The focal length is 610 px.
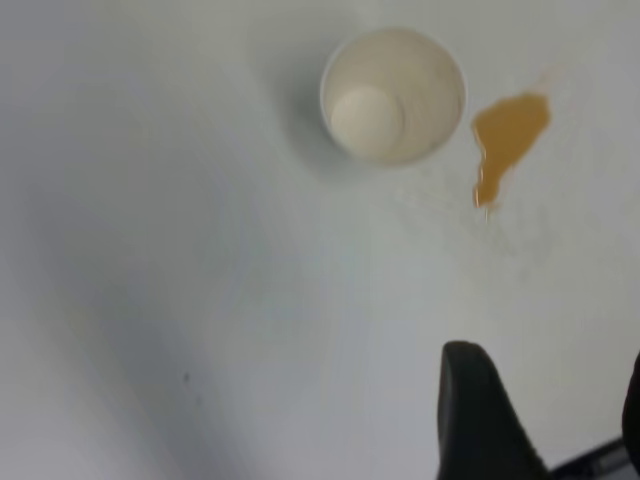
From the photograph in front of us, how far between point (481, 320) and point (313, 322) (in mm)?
139

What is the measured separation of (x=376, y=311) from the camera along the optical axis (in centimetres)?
50.2

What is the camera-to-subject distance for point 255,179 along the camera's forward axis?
0.493 meters

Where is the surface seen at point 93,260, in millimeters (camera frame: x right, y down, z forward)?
(-184, 10, 487)

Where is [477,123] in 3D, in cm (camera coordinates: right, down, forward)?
(12.3, -10.1, 50.3)

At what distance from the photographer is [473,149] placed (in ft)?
1.650

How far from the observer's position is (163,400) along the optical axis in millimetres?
495

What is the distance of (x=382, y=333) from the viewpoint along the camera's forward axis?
19.82 inches

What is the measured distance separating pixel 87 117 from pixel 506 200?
34.2cm

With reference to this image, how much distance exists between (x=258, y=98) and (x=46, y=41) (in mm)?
168

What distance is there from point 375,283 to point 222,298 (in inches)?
4.92

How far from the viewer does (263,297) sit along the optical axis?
1.629ft

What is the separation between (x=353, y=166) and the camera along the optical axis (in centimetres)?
49.8

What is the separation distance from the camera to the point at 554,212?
0.509 meters

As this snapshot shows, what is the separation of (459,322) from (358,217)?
0.396ft

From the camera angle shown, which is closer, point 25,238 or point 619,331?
point 25,238

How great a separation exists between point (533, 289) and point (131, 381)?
0.335 m

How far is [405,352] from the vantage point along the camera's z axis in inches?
19.89

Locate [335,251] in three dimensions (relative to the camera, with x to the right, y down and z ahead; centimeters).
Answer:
(0.7, 0.3, 49.9)

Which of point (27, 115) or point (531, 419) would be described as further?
point (531, 419)
